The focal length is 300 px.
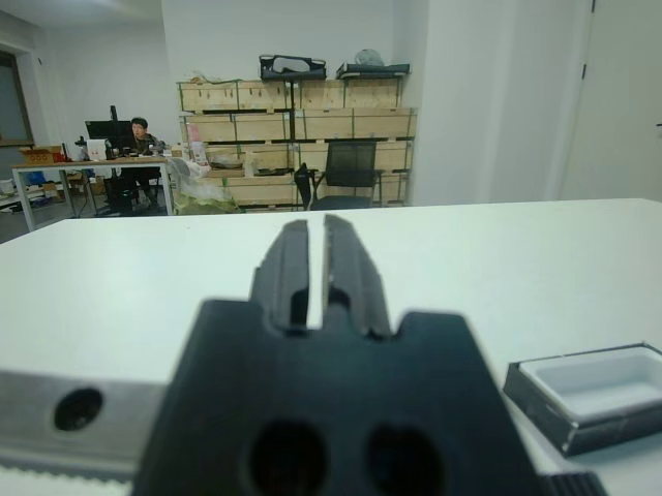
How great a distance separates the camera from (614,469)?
0.452 ft

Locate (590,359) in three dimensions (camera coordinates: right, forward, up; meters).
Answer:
(0.171, 0.185, -0.068)

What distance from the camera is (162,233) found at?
580 millimetres

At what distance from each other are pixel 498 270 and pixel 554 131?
2.36 meters

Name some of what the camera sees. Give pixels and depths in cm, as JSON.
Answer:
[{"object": "person", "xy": [137, 128], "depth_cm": 282.4}, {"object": "box", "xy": [579, 413], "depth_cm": 14.6}]

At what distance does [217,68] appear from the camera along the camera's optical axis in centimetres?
275.7

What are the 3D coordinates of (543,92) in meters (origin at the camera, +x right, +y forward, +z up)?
(1.533, 2.004, 1.046)

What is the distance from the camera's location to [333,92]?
98.98 inches

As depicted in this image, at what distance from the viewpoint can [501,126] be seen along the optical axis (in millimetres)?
2110

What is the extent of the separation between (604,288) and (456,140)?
85.87 inches

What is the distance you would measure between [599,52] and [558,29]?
31.5cm

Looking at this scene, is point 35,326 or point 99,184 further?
point 99,184

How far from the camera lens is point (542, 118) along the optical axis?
2.04 meters

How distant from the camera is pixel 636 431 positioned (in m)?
0.15

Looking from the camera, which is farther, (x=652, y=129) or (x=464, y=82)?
(x=464, y=82)

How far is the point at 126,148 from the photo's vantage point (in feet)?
9.07

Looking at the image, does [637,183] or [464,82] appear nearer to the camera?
[637,183]

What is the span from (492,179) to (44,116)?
15.983ft
